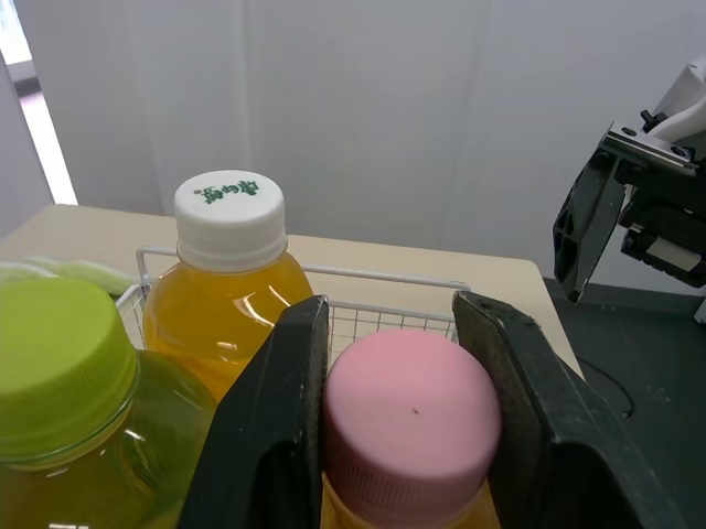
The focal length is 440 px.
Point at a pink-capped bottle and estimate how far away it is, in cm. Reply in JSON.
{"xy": [413, 408], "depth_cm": 7.1}
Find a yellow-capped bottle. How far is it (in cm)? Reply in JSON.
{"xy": [214, 308], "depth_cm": 12.6}
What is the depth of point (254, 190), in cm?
12.4
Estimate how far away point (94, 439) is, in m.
0.081
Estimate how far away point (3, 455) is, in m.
0.073
